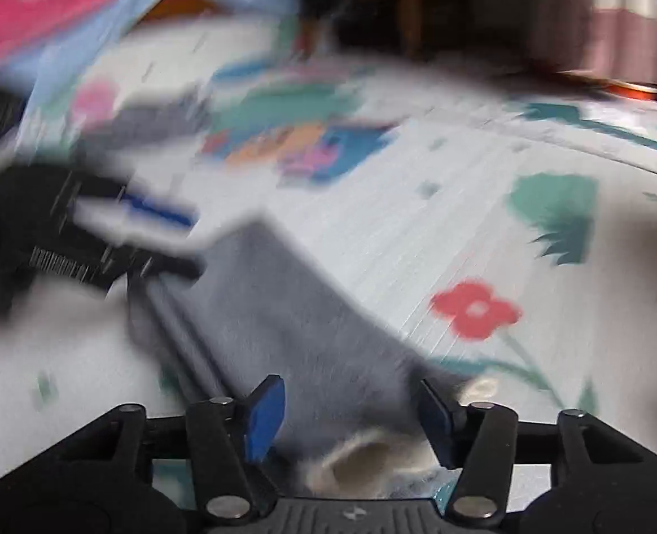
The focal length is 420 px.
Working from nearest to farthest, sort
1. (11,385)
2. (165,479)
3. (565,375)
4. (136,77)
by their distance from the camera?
(165,479) → (565,375) → (11,385) → (136,77)

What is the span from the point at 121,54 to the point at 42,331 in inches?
30.35

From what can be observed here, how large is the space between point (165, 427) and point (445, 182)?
403 mm

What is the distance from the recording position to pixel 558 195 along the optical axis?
0.40 m

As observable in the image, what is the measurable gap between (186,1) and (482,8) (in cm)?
98.5

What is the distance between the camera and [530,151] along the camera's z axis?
49.9 centimetres

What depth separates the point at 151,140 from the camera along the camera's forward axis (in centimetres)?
60.8

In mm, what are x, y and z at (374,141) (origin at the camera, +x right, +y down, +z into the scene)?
(60, -168, 541)

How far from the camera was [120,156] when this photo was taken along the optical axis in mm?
618

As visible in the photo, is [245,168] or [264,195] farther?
[245,168]

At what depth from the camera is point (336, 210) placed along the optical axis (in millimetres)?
395

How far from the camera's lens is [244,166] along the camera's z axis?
0.51m

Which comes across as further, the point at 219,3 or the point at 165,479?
the point at 219,3

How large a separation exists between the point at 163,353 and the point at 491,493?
0.24 meters

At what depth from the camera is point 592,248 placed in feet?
1.04

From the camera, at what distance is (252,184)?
46.2 centimetres

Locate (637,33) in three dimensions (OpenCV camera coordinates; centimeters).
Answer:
(63.1, -50.1, 59.3)

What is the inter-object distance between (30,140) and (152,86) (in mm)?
331

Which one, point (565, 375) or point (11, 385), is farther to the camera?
point (11, 385)

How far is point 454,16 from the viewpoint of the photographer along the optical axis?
49.10 inches

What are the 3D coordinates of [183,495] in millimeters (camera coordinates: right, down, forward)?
(-73, 111, 176)

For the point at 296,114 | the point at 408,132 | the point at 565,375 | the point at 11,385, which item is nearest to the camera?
the point at 565,375

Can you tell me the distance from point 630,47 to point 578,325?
2.524 ft
